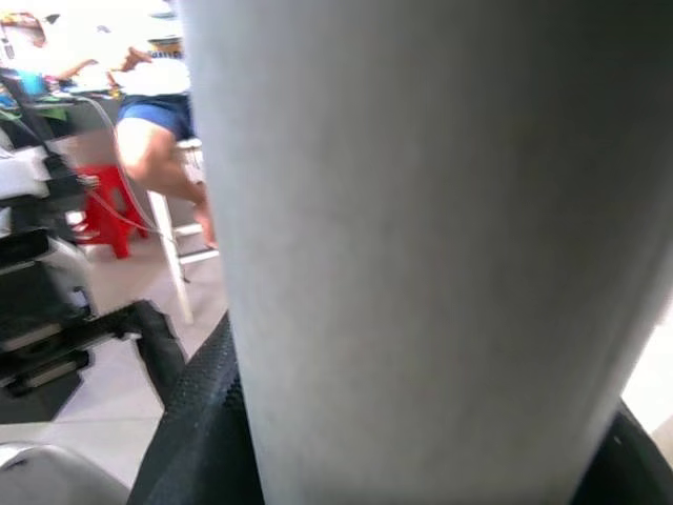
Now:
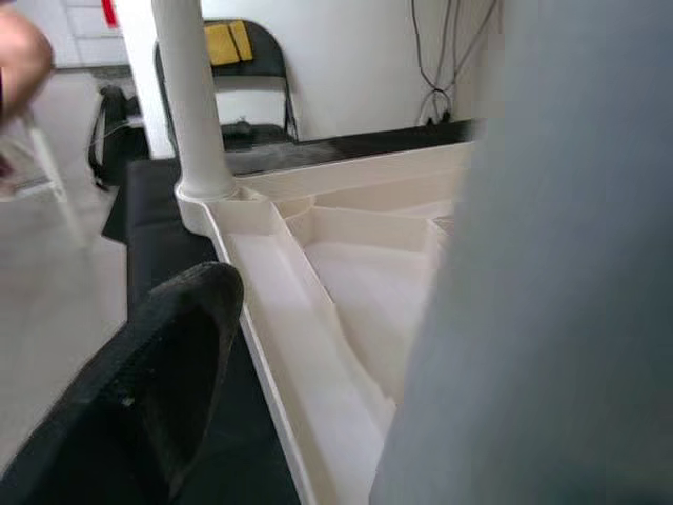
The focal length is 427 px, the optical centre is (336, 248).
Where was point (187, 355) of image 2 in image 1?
on the gripper
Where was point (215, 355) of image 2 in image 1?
on the gripper
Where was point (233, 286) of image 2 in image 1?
on the gripper
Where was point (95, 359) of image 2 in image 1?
on the gripper
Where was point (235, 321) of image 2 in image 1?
on the gripper
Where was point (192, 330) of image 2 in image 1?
on the gripper
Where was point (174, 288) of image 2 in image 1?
on the gripper
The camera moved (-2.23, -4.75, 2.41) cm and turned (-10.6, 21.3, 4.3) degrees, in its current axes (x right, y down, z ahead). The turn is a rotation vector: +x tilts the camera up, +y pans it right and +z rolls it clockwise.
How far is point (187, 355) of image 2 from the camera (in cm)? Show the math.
Match in image 1: it moves with the camera, so can't triangulate
Depth ≈ 7.0 cm
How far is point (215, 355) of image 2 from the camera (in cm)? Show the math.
Match in image 1: it moves with the camera, so can't triangulate
Depth ≈ 8.0 cm
